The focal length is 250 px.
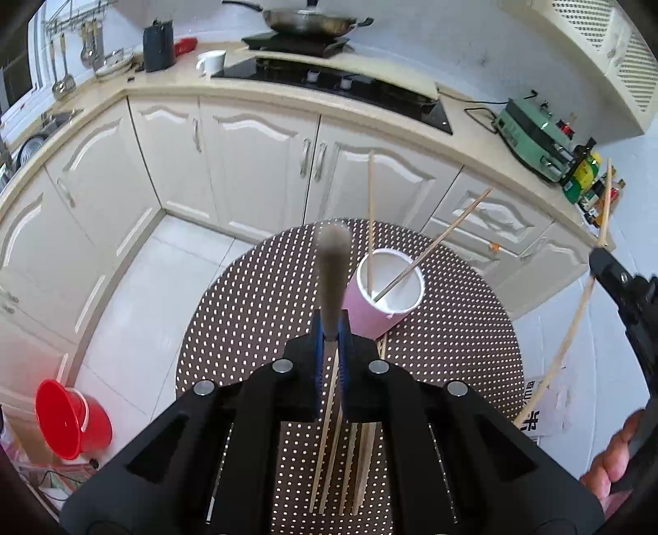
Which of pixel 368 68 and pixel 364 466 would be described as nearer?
pixel 364 466

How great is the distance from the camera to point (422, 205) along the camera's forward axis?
735mm

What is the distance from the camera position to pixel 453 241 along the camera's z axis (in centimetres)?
81.2

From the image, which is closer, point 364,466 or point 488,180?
point 364,466

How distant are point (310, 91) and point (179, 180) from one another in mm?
706

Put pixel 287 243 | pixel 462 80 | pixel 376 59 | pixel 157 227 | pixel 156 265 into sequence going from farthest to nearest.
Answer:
pixel 157 227 > pixel 156 265 > pixel 462 80 > pixel 376 59 > pixel 287 243

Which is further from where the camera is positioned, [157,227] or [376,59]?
[157,227]

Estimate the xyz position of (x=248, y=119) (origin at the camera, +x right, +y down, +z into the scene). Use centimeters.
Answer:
(-24.0, -39.4, 64.1)

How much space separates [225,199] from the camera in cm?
96.5

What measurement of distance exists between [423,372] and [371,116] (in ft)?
1.829

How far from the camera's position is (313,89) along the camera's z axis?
1.934 feet

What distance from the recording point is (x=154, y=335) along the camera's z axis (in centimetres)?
86.3

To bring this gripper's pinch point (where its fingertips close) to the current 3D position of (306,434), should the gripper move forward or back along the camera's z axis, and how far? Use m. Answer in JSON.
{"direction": "forward", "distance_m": 0.122}

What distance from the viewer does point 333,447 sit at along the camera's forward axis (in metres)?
0.245

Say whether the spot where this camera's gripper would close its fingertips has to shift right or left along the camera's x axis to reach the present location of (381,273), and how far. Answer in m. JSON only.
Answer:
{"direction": "right", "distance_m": 0.062}

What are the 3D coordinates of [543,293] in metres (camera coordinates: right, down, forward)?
(0.997, 0.184, 0.868)

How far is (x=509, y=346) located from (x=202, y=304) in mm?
525

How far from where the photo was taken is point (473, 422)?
0.045 meters

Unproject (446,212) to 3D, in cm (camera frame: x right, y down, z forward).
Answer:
(36.2, -13.1, 72.7)

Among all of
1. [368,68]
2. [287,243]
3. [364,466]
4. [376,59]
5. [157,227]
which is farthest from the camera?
[157,227]

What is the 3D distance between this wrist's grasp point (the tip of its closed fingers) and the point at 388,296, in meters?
0.195

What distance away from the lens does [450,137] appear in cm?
58.1

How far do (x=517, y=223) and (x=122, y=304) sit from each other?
1.645 metres

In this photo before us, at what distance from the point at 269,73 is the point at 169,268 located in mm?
958

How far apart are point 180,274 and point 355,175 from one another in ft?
2.971

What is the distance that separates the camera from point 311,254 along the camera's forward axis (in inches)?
15.65

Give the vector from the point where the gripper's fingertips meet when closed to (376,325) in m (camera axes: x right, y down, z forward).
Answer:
(0.054, 0.048, 0.155)
